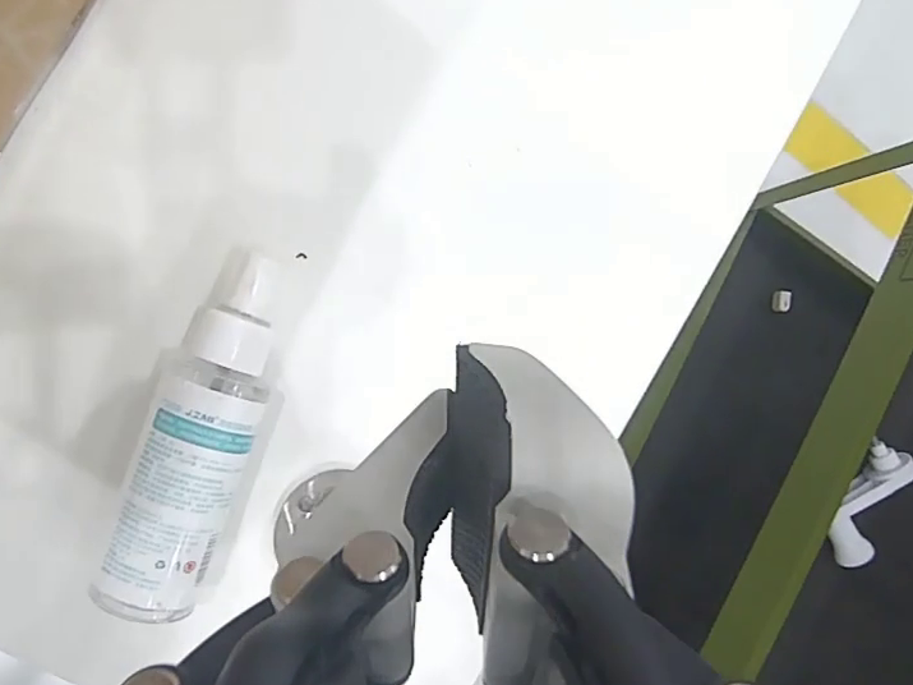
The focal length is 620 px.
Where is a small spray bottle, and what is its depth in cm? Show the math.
Location: (192, 458)
Opposite edges: (141, 623), (266, 257)
Size in pixels = √((266 − 141)² + (623 − 257)²) = 387 px
Physical size ≈ 14.7 cm
Distance from the camera = focal length × physical size / size in pixels = 620 × 14.7 / 387 = 23.6 cm
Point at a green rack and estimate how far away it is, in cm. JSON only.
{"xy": [897, 307], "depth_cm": 51.3}
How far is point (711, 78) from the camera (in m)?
0.283
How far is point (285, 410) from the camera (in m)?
0.259
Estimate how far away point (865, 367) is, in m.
0.518
